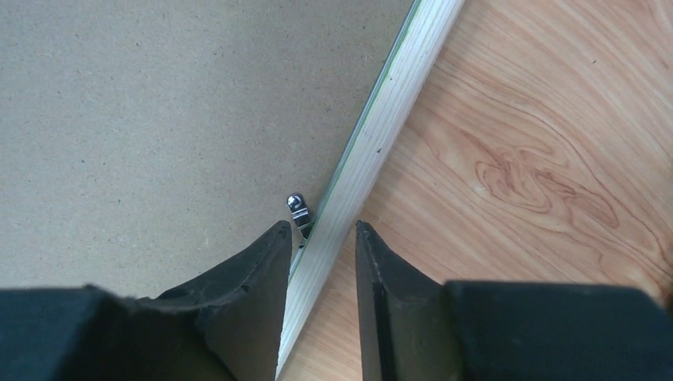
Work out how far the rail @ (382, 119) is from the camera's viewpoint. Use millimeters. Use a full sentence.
From the lens, the rail @ (382, 119) is about 136 millimeters away.

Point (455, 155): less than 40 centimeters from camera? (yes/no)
yes

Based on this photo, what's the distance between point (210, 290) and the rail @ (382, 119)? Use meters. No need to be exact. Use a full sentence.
The vector from point (210, 290) to the rail @ (382, 119) has a length of 0.09 meters.

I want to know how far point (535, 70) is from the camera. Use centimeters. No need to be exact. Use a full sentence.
Seen from the camera, point (535, 70) lies at a depth of 15 centimeters.

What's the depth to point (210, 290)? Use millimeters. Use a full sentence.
From the lens, point (210, 290) is about 74 millimeters away.

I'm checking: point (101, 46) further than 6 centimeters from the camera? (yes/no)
yes

